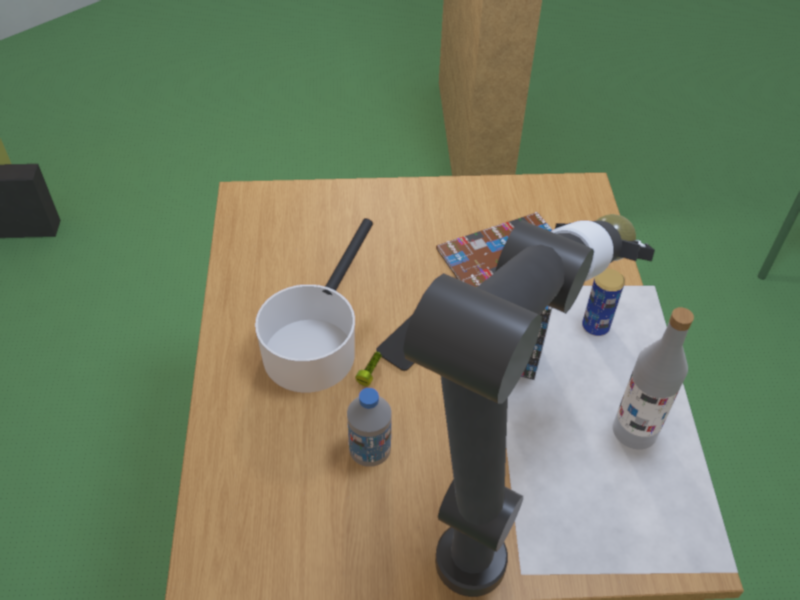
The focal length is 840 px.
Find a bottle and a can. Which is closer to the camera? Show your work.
Bottle: at (369, 428), depth ~ 128.7 cm
Can: at (603, 302), depth ~ 147.9 cm
Comparison: 128.7 < 147.9
Closer: bottle
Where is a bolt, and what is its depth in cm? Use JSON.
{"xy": [366, 373], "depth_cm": 145.4}
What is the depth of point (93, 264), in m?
2.807
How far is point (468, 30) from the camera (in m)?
2.568
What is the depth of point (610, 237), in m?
1.090
